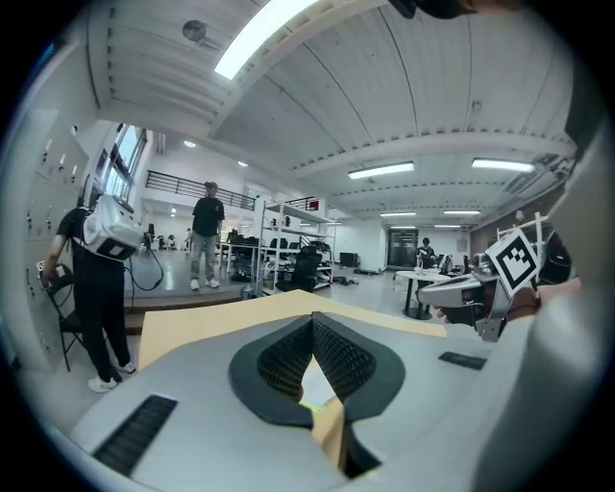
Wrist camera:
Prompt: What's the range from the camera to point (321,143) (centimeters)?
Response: 211.0 cm

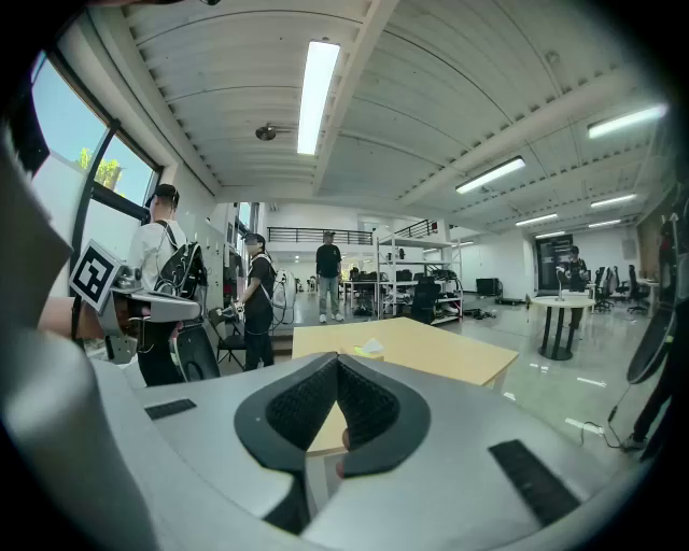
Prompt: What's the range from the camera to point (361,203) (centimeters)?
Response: 304.1 cm

